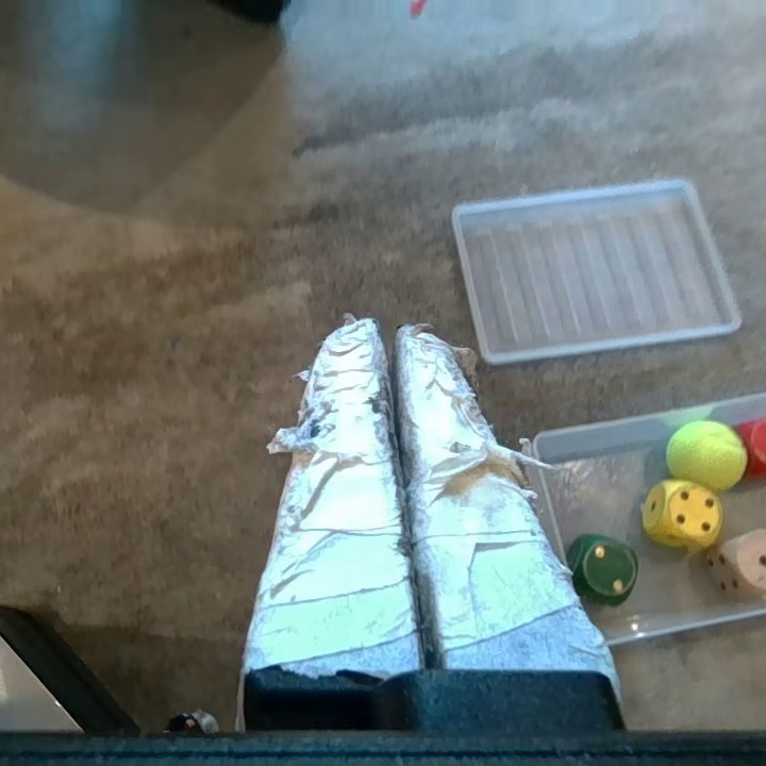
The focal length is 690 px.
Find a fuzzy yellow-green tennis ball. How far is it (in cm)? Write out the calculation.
Position in the image: (705, 450)
Opposite edges: (697, 483), (718, 422)
Apparent size = √((718 - 697)² + (483 - 422)²) = 65 px
True size ≈ 5.8 cm
Depth = focal length × true size / apparent size = 690 × 5.8 / 65 = 61.6 cm
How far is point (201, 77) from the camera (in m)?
0.828
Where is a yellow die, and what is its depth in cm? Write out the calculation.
Position in the image: (682, 509)
Opposite edges: (678, 546), (686, 481)
Apparent size = √((686 - 678)² + (546 - 481)²) = 65 px
True size ≈ 5.7 cm
Depth = focal length × true size / apparent size = 690 × 5.7 / 65 = 60.5 cm
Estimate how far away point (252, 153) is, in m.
0.790
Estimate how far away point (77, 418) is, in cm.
69.6
